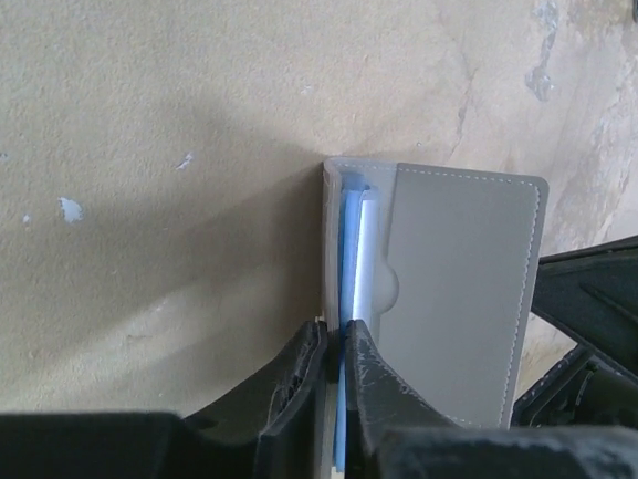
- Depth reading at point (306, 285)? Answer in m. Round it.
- 0.20 m
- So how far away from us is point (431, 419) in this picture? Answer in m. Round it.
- 0.07 m
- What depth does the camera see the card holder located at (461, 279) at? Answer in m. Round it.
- 0.17 m
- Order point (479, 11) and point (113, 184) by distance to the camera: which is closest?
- point (113, 184)
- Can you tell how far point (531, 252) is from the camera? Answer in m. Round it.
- 0.17 m
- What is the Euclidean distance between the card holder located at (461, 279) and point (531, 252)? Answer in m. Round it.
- 0.03 m
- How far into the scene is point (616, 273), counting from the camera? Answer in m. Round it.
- 0.20 m
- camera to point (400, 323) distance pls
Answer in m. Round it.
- 0.18 m
